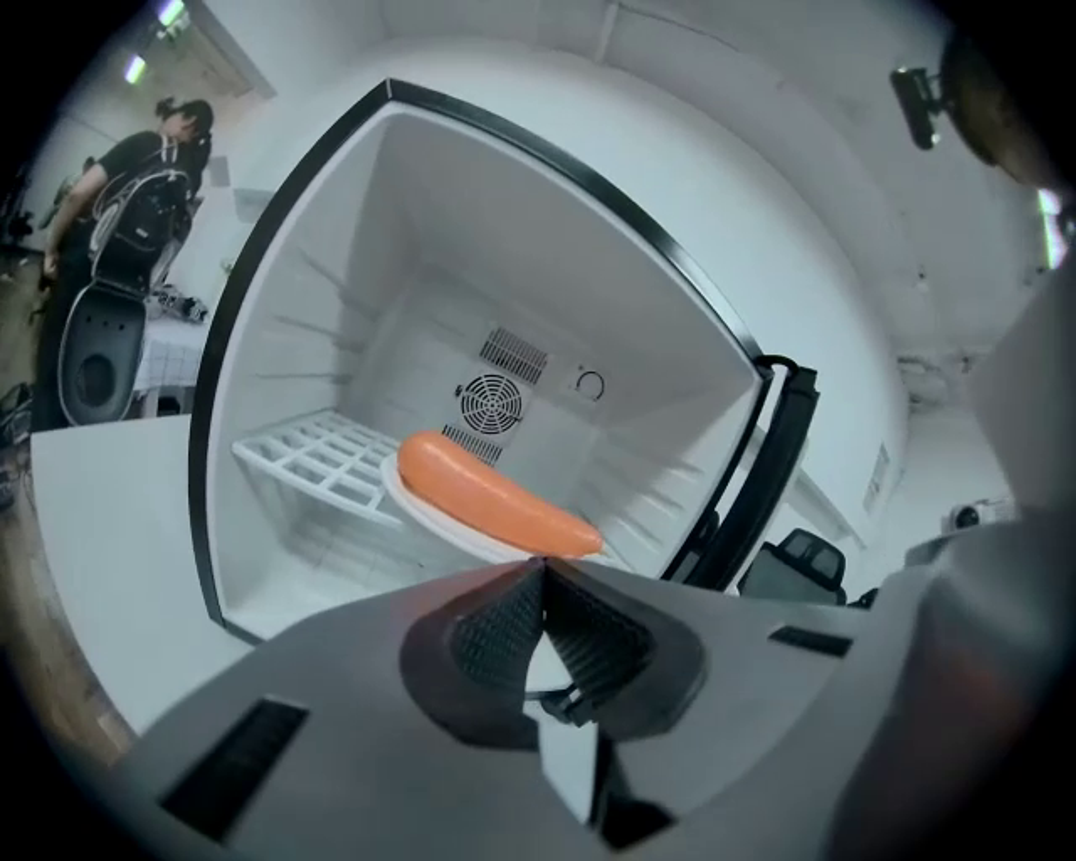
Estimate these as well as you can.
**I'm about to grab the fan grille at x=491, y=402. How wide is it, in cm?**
Around 8.4 centimetres, I'd say.

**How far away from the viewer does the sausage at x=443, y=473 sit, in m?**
Roughly 0.170 metres.

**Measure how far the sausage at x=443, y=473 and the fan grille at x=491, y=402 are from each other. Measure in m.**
It's about 0.179 metres.

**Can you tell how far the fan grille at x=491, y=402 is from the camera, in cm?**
The depth is 33.5 centimetres.

